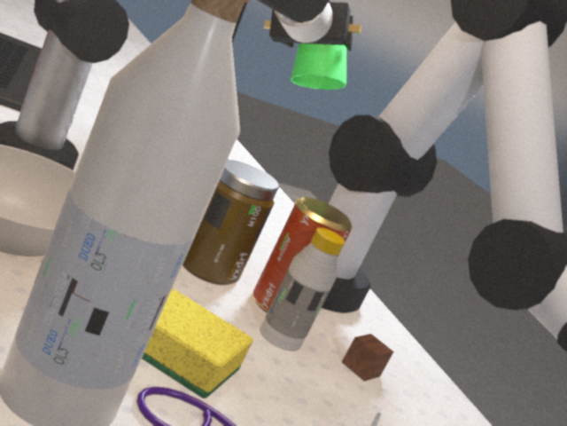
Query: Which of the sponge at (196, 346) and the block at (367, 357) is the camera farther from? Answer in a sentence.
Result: Of the sponge at (196, 346) and the block at (367, 357), the more distant from the viewpoint is the block.
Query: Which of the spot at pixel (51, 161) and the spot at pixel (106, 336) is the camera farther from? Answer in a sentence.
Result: Of the spot at pixel (51, 161) and the spot at pixel (106, 336), the more distant from the viewpoint is the spot at pixel (51, 161).
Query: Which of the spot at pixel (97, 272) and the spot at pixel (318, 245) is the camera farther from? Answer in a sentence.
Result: Of the spot at pixel (97, 272) and the spot at pixel (318, 245), the more distant from the viewpoint is the spot at pixel (318, 245).
